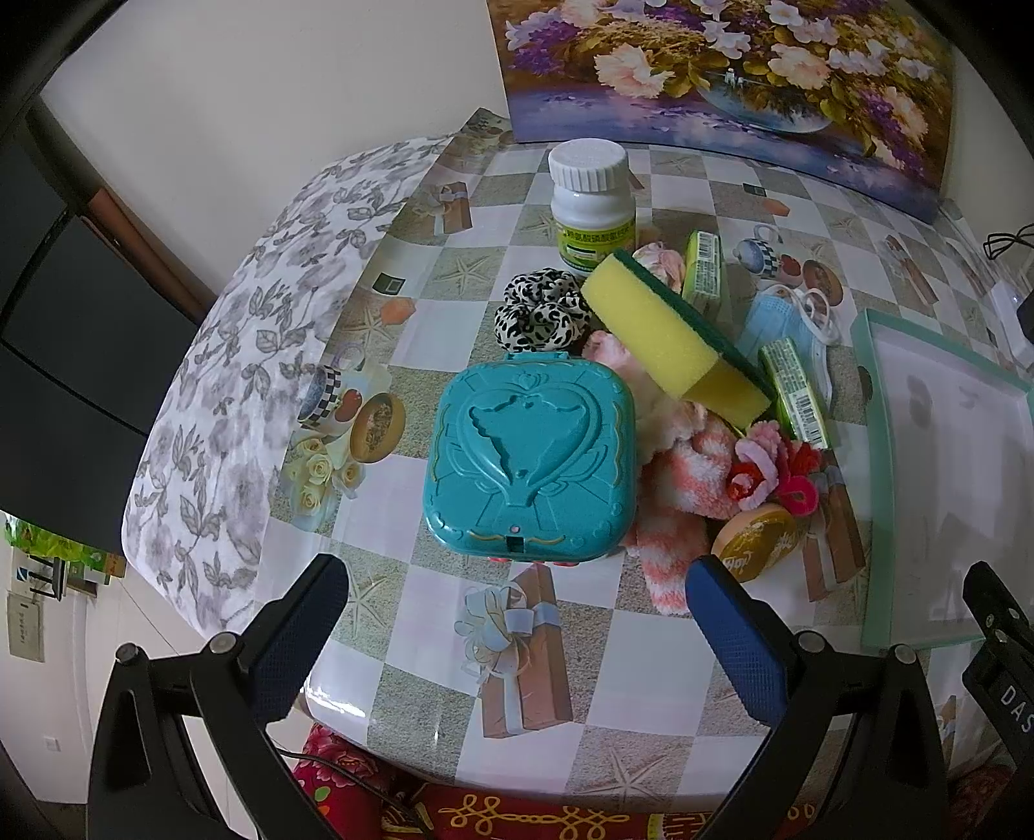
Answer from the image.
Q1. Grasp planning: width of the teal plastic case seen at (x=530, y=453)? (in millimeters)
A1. 82 mm

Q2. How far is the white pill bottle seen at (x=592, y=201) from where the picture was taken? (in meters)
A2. 0.213 m

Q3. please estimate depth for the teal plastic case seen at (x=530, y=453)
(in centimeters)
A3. 14.5 cm

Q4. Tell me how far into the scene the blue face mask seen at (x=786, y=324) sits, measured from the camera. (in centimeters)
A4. 21.0 cm

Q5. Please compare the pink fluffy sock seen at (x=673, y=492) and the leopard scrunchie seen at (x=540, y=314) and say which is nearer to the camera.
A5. the pink fluffy sock

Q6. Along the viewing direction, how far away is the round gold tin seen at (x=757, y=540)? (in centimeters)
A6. 16.0 cm

